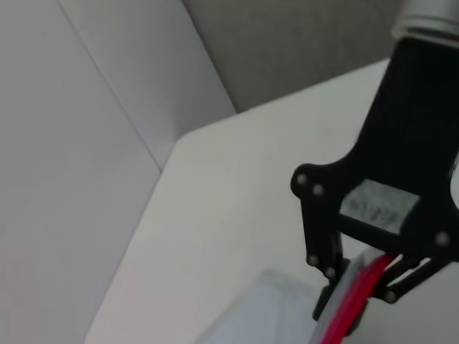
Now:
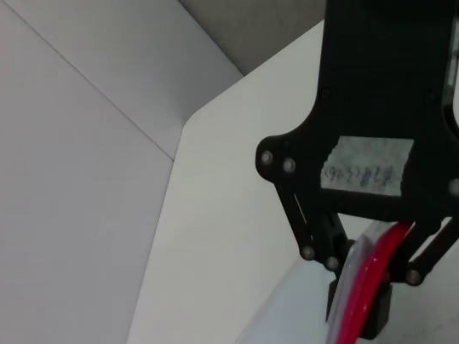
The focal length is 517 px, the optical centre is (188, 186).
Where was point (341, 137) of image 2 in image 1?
[365, 179]
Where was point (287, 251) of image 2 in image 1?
[259, 273]
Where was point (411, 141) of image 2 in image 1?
[418, 197]
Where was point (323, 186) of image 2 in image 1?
[341, 212]
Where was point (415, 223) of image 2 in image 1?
[401, 256]
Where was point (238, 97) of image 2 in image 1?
[234, 129]
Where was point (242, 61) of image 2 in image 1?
[238, 97]
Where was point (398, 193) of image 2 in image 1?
[397, 232]
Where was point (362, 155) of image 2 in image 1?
[378, 197]
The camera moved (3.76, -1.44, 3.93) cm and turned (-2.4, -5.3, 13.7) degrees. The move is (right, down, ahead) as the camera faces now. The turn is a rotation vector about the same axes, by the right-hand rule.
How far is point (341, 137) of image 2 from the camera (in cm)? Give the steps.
Same point in image 1: (365, 179)
Lens distortion: small
Without the rotation = (365, 179) rotated by (2.4, 5.3, -13.7) degrees = (411, 108)
Parallax in x = 411 - 341 = 70 px
Pixels from centre = 411 - 188 = 223 px
Depth = (focal length * move right - pixels from centre * move ahead) / parallax = (517 * 3.76 - 223 * 3.93) / 70 = (1943.92 - 876.39) / 70 = 1067.53 / 70 = 15.3 cm
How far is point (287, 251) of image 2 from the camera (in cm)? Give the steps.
Same point in image 1: (259, 273)
Lens distortion: small
Without the rotation = (259, 273) rotated by (2.4, 5.3, -13.7) degrees = (324, 227)
Parallax in x = 324 - 287 = 37 px
Pixels from centre = 324 - 188 = 136 px
Depth = (focal length * move right - pixels from centre * move ahead) / parallax = (517 * 3.76 - 136 * 3.93) / 37 = (1943.92 - 534.48) / 37 = 1409.44 / 37 = 38.1 cm
